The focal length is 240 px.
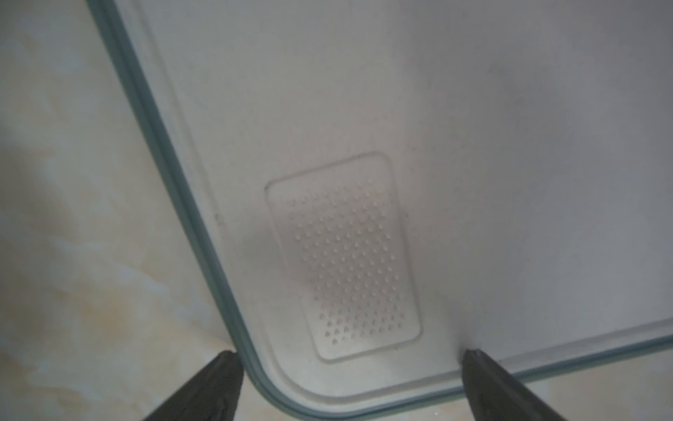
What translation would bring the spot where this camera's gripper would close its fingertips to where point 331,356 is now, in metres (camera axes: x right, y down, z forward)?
(-0.003, 0.008, 0.009)

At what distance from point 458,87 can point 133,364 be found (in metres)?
0.17

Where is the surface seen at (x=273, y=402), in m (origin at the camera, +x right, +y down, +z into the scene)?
(-0.031, 0.081, 0.109)

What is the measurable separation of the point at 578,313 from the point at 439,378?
65mm

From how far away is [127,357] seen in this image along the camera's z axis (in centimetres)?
10.2

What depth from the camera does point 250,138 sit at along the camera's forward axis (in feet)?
0.27

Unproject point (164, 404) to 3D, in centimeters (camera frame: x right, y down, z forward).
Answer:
(-4.9, 5.0, 6.5)

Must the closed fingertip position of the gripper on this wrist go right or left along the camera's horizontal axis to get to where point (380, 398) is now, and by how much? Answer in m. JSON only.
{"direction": "right", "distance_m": 0.019}

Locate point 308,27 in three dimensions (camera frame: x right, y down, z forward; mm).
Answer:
(-9, -55, 73)

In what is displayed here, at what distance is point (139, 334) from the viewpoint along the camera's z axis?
0.10 m

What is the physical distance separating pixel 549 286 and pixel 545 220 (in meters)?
0.03

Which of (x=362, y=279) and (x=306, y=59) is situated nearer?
(x=306, y=59)

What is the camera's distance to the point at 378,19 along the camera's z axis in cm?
7.3

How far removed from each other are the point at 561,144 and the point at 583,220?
0.099ft

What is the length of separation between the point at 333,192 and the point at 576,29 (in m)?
0.09

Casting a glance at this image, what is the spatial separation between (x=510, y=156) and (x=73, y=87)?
149 millimetres

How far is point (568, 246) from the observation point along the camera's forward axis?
93 mm

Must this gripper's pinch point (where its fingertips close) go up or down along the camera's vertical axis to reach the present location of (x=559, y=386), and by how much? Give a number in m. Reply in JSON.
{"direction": "down", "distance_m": 0.025}

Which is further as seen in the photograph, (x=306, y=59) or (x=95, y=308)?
(x=95, y=308)

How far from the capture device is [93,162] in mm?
82

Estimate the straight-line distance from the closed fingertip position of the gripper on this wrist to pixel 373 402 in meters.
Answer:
0.04

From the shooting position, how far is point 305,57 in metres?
0.07

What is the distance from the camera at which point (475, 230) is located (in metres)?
0.09

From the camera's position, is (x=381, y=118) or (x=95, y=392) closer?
(x=381, y=118)

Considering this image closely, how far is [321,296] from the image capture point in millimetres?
97
